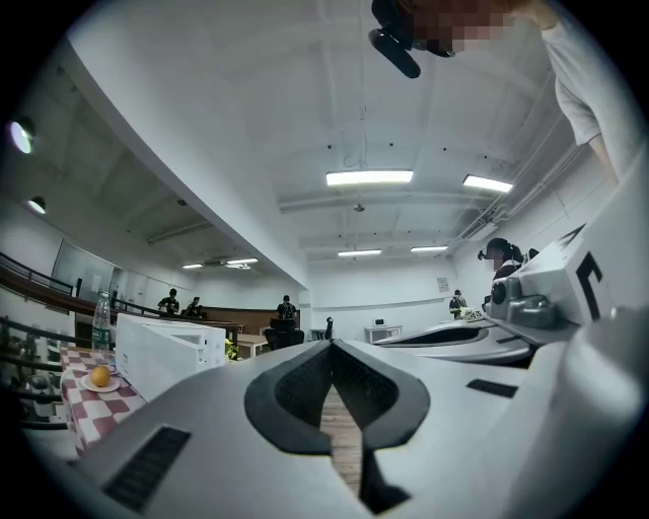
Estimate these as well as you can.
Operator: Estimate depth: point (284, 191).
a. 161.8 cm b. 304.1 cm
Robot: b. 304.1 cm
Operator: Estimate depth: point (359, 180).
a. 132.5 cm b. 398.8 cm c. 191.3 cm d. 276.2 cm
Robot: c. 191.3 cm
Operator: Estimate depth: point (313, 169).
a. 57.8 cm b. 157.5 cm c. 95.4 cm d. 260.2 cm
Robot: d. 260.2 cm
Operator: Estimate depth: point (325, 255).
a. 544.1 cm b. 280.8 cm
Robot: a. 544.1 cm
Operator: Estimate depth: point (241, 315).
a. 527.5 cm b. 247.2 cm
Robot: a. 527.5 cm
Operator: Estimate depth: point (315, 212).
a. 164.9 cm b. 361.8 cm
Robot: b. 361.8 cm
